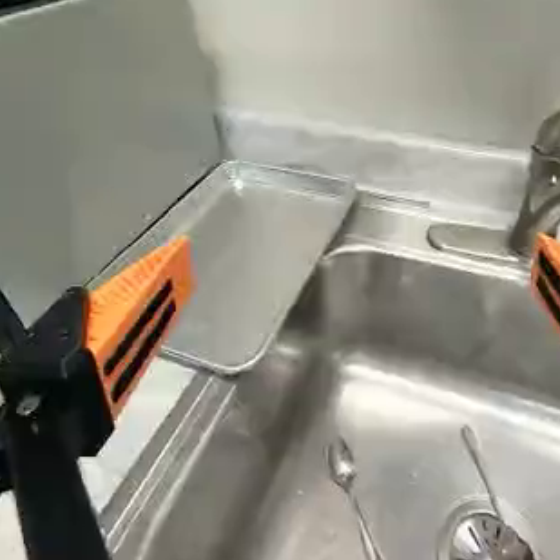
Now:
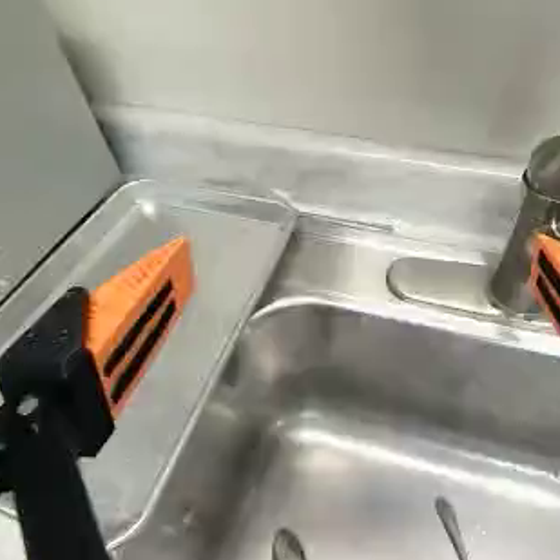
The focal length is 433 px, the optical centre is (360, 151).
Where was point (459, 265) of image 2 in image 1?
[483, 229]
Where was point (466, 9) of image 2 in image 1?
[493, 32]
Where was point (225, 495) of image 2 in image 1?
[296, 396]
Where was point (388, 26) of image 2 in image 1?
[436, 43]
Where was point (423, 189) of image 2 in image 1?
[457, 171]
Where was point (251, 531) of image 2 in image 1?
[311, 436]
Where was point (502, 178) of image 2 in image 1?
[517, 162]
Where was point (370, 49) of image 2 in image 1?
[421, 61]
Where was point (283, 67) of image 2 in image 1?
[355, 74]
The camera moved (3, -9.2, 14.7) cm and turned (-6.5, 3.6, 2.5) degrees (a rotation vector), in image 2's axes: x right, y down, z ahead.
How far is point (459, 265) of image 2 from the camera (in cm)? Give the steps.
Match in image 1: (483, 229)
Lens distortion: small
With the camera's turn undone = (483, 229) rotated by (6.5, -3.6, -2.5) degrees = (455, 174)
Disparity in y = 174 - 265 = -91 px
Pixels from centre = 174 - 151 = 23 px
Depth = (focal length · move down - pixels from centre · move ahead) / disparity = (433 · (-9.2) - 23 · 14.7) / (-91) = (-3983.6 - 338.1) / (-91) = -4321.7 / (-91) = 47.5 cm
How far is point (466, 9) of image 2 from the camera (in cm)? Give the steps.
Match in image 1: (493, 32)
Lens distortion: small
With the camera's turn undone = (493, 32) rotated by (6.5, -3.6, -2.5) degrees = (462, -26)
Disparity in y = -26 - 9 = -35 px
Pixels from centre = -26 - 151 = -177 px
Depth = (focal length · move down - pixels from centre · move ahead) / disparity = (433 · (-9.2) - (-177) · 14.7) / (-35) = (-3983.6 - (-2601.9)) / (-35) = -1381.7 / (-35) = 39.5 cm
